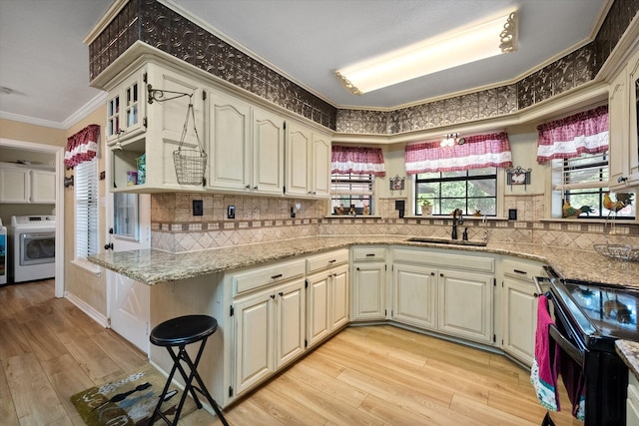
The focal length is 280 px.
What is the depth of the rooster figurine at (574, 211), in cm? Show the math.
Endpoints: (562, 210), (592, 210)
True size ~ 27.6 cm
Size in the image = 592 - 562 = 30 px
Depth = focal length * true size / size in the image = 280 * 27.6 / 30 = 257.6 cm
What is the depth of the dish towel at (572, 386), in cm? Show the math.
Endpoints: (563, 352), (583, 420)
True size ~ 28.6 cm
Size in the image = sqrt((583 - 563)**2 + (420 - 352)**2) = 71 px
Depth = focal length * true size / size in the image = 280 * 28.6 / 71 = 112.8 cm
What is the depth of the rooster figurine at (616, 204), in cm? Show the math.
Endpoints: (602, 202), (630, 202)
True size ~ 21.5 cm
Size in the image = 630 - 602 = 28 px
Depth = focal length * true size / size in the image = 280 * 21.5 / 28 = 215.0 cm
